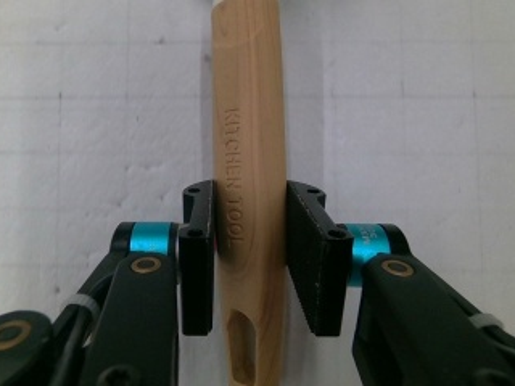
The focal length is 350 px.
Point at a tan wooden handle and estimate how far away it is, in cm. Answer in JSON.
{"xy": [248, 139], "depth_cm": 8.5}
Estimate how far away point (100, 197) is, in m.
0.12
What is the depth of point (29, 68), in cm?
12.3
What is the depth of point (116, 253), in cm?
7.3
